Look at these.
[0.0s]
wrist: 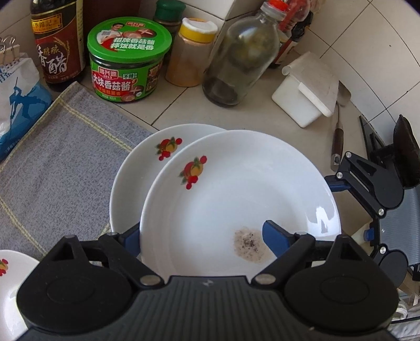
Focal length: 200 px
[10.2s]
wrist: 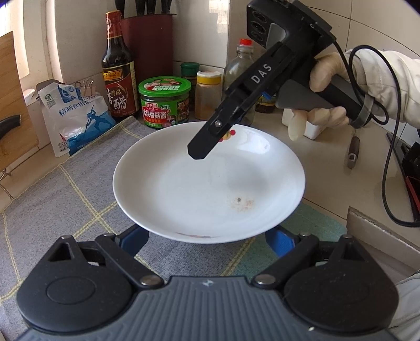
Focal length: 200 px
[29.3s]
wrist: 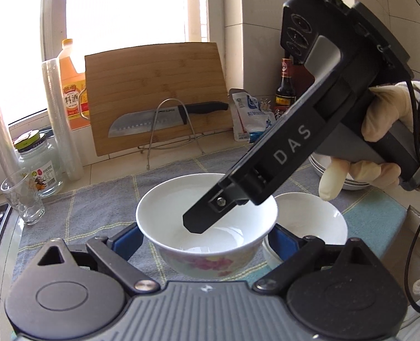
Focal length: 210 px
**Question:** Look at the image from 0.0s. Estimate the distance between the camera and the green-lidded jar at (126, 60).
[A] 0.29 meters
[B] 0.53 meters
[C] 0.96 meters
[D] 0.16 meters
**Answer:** D

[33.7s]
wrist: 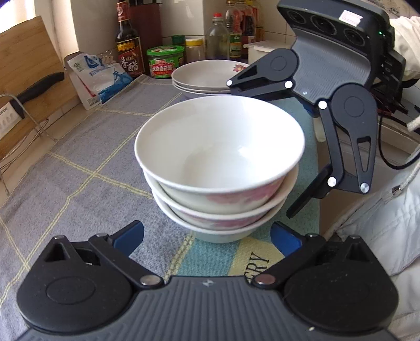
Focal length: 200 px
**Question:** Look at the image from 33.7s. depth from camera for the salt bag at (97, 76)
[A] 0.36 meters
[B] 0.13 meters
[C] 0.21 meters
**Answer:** A

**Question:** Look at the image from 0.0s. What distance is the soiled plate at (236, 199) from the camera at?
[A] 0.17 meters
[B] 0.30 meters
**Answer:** A

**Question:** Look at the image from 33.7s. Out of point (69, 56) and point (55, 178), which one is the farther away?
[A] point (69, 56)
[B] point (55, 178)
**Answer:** A

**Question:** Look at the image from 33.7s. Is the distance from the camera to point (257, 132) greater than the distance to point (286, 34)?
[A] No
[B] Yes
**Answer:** A

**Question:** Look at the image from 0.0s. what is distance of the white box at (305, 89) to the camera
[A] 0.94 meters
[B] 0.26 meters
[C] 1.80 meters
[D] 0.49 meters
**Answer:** B

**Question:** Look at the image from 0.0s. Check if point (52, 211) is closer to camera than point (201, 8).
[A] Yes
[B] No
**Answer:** A

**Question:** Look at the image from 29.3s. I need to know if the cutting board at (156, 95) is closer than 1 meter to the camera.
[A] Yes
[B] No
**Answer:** A

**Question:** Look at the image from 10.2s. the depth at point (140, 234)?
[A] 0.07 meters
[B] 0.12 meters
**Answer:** B

